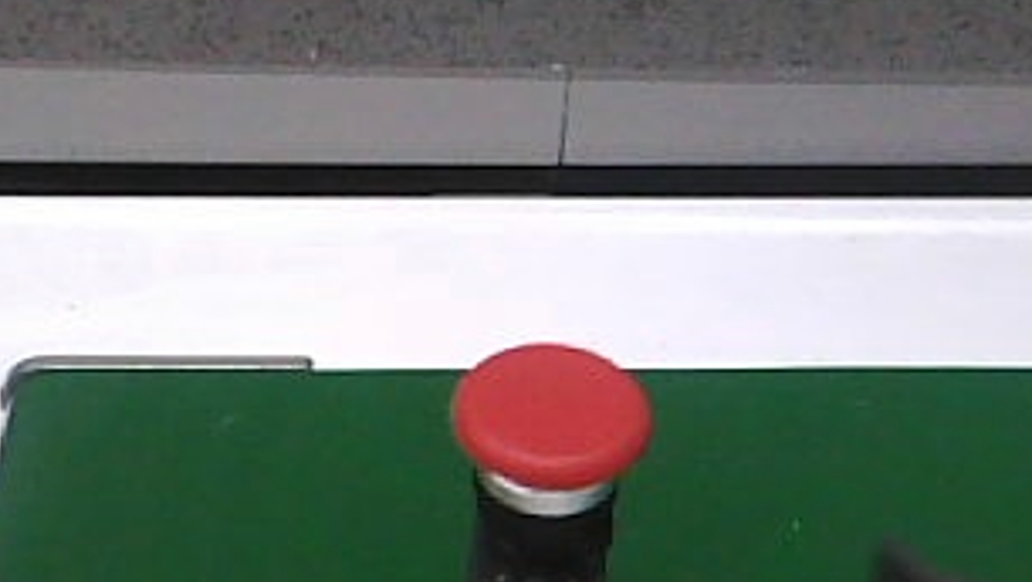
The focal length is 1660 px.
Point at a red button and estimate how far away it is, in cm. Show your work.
Position in the image: (543, 414)
Edges: (455, 417), (651, 417)
Apparent size = 651 - 455 = 196 px
Physical size: about 3.8 cm
Depth = focal length * physical size / apparent size = 1660 * 3.8 / 196 = 32.2 cm
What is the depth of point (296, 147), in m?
0.60
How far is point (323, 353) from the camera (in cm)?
54.3
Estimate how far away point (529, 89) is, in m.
0.59
